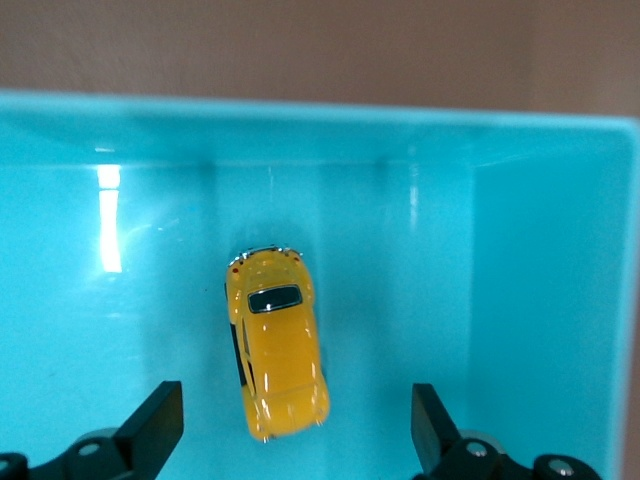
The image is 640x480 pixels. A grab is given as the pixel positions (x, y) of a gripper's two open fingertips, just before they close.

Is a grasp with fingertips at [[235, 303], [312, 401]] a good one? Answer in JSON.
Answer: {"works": false, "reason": "finger_hits_object"}

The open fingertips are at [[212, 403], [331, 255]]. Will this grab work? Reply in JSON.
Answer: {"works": true}

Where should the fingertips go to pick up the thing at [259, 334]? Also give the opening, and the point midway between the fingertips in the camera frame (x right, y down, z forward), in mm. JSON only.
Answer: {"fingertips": [[207, 344], [330, 318]], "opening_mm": 58, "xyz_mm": [-24, 41, 182]}

